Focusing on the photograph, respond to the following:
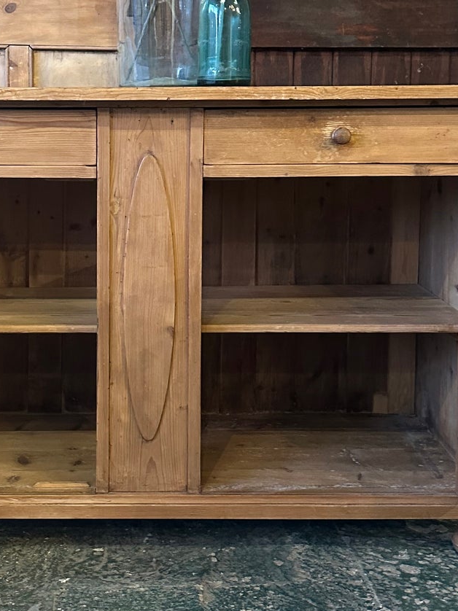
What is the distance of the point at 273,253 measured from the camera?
2.28 metres

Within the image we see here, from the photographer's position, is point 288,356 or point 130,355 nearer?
point 130,355

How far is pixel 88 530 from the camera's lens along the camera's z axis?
6.18ft

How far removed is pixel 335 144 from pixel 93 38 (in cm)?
78

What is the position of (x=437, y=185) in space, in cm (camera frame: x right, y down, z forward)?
(49, -29, 207)

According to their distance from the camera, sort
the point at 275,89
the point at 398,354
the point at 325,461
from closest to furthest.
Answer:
1. the point at 275,89
2. the point at 325,461
3. the point at 398,354

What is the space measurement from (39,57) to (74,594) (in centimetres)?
126

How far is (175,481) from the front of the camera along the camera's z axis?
1769 millimetres

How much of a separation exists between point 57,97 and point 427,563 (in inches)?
45.8

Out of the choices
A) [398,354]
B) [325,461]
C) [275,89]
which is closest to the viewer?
[275,89]

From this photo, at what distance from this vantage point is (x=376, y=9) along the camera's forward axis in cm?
213

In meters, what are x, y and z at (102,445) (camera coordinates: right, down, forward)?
(-0.26, 0.27, 1.75)

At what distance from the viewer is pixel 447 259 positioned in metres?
1.98

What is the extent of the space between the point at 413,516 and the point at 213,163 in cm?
80

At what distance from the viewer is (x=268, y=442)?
6.78 feet

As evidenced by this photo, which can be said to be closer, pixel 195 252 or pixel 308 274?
pixel 195 252

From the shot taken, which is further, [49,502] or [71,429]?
[71,429]

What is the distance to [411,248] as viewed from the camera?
2281mm

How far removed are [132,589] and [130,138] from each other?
841 mm

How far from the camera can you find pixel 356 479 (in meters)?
1.87

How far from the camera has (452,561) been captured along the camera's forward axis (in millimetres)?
1828

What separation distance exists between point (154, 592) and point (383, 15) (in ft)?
4.74

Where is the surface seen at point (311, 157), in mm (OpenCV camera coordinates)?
(161, -290, 1669)
